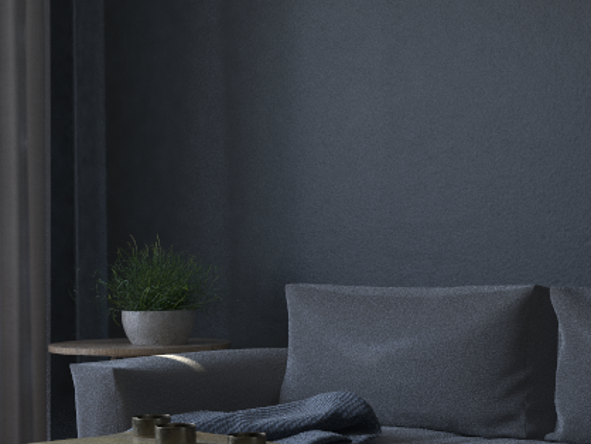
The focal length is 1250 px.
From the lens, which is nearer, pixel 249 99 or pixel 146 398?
pixel 146 398

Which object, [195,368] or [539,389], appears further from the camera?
[195,368]

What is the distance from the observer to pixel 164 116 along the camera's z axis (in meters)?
4.57

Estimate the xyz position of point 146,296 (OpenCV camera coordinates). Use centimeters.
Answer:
(-45, 23, 379)

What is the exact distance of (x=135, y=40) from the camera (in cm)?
469

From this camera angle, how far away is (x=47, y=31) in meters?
4.66

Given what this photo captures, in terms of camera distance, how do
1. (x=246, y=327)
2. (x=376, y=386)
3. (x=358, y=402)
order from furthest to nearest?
(x=246, y=327)
(x=376, y=386)
(x=358, y=402)

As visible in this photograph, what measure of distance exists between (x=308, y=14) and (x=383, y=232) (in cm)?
77

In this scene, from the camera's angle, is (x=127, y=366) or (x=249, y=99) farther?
(x=249, y=99)

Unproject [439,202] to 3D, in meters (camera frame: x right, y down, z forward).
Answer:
(0.42, -0.06, 3.74)

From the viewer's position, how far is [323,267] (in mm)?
4039

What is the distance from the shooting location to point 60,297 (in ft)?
15.9

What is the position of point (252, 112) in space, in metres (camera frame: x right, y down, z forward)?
(-0.15, -0.37, 4.26)

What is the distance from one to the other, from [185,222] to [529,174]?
1.42m

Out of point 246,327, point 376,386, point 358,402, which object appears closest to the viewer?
point 358,402

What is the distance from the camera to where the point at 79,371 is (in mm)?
3441

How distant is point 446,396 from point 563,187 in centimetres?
68

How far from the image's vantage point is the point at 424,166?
3.77 m

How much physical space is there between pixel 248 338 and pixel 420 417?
3.58 ft

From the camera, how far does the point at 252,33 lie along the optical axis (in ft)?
14.0

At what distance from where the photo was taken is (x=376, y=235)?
3892 millimetres

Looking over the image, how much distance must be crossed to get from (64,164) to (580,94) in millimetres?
2227

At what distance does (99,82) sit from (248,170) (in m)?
0.90
